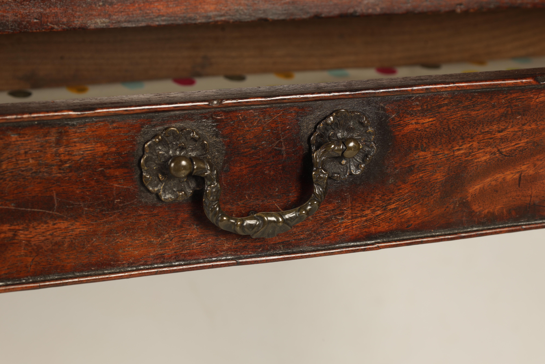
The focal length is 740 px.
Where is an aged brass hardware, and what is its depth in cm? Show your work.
Position in the image: (193, 160)
Endpoints: (144, 183), (371, 157)
Size in pixels = sqrt((371 - 144)**2 + (183 - 157)**2) = 228 px
True size ~ 11.2 cm
Depth = focal length * true size / size in pixels = 740 * 11.2 / 228 = 36.4 cm
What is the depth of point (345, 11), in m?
0.421
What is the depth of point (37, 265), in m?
0.363
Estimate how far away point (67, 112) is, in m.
0.337
